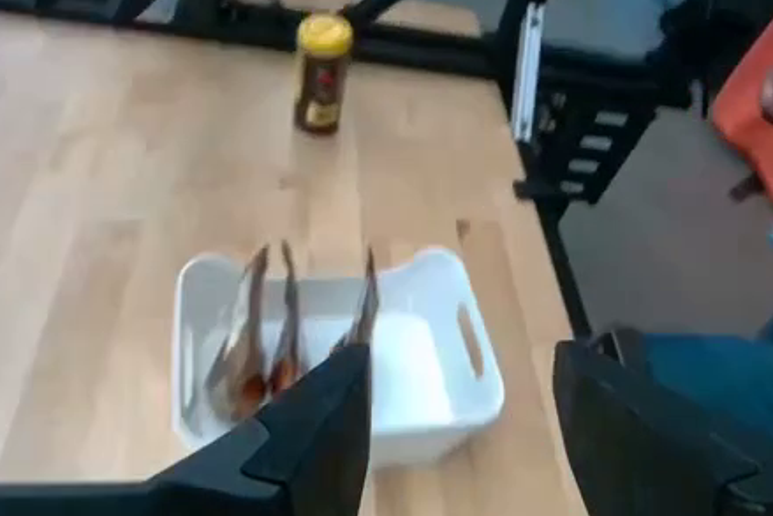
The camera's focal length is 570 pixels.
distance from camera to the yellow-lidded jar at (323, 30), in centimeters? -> 51.8
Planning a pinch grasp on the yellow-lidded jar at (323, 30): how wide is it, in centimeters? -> 4.3
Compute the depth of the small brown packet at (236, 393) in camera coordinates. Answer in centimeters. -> 34.0
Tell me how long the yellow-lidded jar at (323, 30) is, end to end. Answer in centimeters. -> 11.2
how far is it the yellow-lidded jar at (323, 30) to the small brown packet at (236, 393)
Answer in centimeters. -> 34.4
